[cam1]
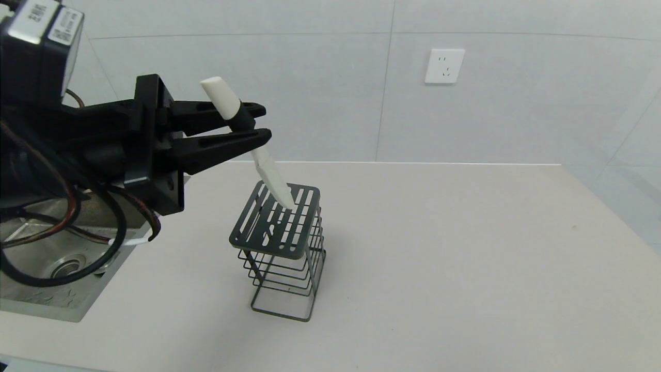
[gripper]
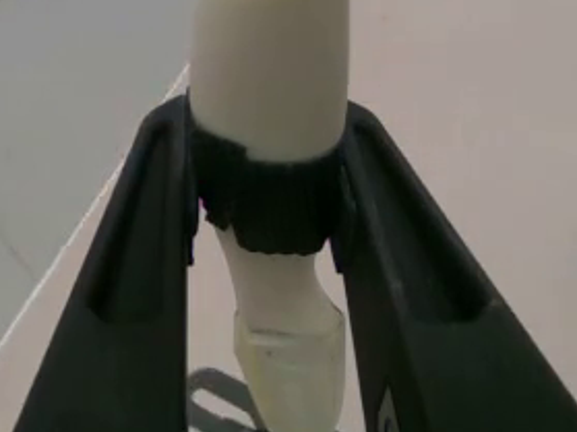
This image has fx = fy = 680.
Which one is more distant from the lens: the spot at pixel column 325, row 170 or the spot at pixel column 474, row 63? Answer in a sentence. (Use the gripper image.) From the camera's viewpoint, the farther of the spot at pixel column 325, row 170 and the spot at pixel column 474, row 63 is the spot at pixel column 474, row 63.
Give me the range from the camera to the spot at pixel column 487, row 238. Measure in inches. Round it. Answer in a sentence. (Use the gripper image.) From the lens, the spot at pixel column 487, row 238 is about 25 inches away.
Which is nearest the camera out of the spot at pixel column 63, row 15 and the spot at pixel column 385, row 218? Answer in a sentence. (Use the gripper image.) Between the spot at pixel column 385, row 218 and the spot at pixel column 63, row 15, the nearer to the camera turns out to be the spot at pixel column 385, row 218.
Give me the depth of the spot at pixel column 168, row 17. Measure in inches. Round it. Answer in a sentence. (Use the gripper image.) In camera coordinates, the spot at pixel column 168, row 17 has a depth of 39 inches.
